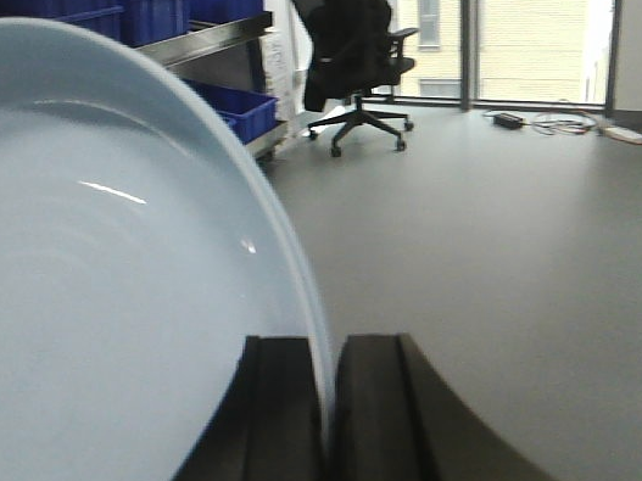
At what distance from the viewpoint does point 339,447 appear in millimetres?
91

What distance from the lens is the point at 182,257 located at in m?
0.155

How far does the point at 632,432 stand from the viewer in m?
1.353

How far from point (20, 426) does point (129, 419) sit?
31 millimetres

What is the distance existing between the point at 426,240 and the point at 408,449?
2217 millimetres

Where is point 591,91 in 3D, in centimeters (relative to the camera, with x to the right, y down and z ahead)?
(155.6, -85.8, 346.7)

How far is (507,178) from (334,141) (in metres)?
1.011

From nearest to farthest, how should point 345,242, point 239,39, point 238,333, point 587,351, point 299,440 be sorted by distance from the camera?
point 299,440, point 238,333, point 587,351, point 345,242, point 239,39

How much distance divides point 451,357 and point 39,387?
156.8 centimetres

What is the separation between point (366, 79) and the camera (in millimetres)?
3139

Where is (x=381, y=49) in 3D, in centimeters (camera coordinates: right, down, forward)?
(32.2, -101.4, 316.9)

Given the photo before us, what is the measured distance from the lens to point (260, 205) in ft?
0.451

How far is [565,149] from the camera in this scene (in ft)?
9.887

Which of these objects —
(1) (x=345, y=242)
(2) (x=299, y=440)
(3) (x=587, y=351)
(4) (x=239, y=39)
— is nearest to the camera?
(2) (x=299, y=440)

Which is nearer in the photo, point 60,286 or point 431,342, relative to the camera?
point 60,286

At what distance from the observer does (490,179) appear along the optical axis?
2.751 m

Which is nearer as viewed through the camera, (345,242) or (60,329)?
(60,329)

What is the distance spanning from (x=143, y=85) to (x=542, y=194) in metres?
2.603

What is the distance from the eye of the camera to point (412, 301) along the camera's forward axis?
6.251 ft

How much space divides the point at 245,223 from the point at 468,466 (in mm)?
84

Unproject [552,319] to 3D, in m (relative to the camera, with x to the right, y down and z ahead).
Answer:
(0.664, 0.227, 1.753)

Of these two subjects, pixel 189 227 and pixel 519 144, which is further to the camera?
pixel 519 144

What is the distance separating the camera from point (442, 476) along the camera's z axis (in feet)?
0.243
